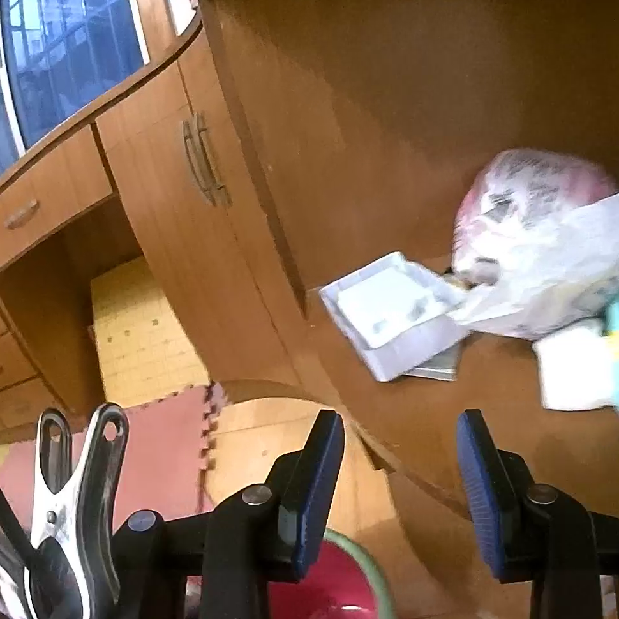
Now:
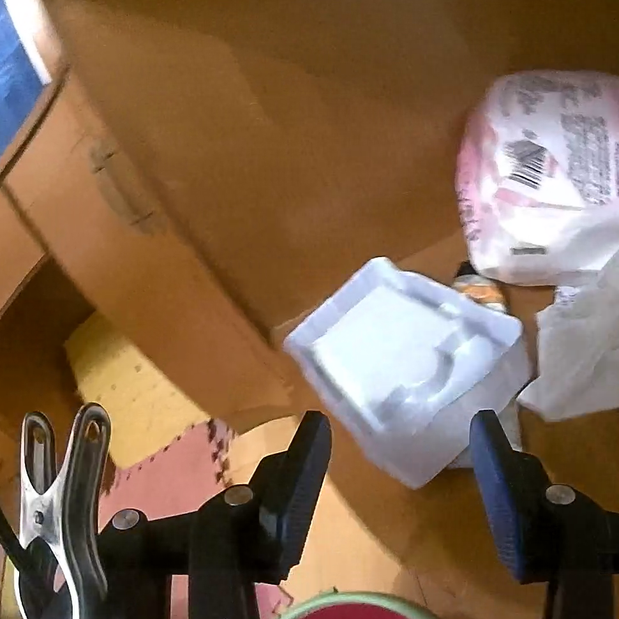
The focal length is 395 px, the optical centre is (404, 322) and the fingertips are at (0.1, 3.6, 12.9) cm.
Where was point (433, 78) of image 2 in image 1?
[459, 142]
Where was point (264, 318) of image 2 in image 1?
[304, 278]
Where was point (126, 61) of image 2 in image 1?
[256, 73]
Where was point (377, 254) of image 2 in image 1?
[395, 249]
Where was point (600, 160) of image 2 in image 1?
[544, 212]
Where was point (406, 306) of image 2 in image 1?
[403, 279]
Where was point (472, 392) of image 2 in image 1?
[429, 323]
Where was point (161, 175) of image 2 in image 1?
[263, 161]
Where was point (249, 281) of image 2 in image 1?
[301, 251]
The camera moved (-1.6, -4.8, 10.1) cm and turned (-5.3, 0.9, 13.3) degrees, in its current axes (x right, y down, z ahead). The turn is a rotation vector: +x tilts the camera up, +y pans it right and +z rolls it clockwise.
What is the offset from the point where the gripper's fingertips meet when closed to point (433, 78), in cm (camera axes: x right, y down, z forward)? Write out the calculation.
Match in image 1: (459, 142)
Lens distortion: too large to triangulate
Depth ~ 21.0 cm
Right of the camera ~ 1.8 cm
Down from the camera ~ -15.1 cm
From the fingertips = (right, down, depth) - fingertips = (1.8, -15.1, 21.0) - (0.1, 3.6, 12.9) = (1.7, -18.7, 8.1) cm
Between the fingers? no
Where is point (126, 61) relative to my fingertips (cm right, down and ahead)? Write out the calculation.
Match in image 1: (256, 73)
Lens distortion: too large to triangulate
Depth ~ 14.5 cm
Right of the camera ~ -16.0 cm
Down from the camera ~ -15.0 cm
From the fingertips = (right, down, depth) - fingertips = (-16.0, -15.0, 14.5) - (0.1, 3.6, 12.9) = (-16.1, -18.6, 1.6) cm
Between the fingers? no
